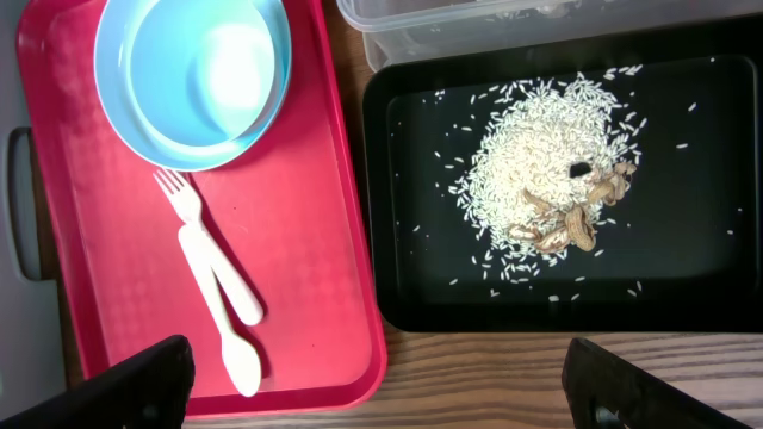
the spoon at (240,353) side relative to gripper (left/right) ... Left
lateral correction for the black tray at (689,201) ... Right
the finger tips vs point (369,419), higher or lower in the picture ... Higher
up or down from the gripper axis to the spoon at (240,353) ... Down
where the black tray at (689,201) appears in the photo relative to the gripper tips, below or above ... Above
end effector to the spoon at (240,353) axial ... 18 cm
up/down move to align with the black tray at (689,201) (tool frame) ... 3 cm down
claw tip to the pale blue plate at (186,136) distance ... 30 cm
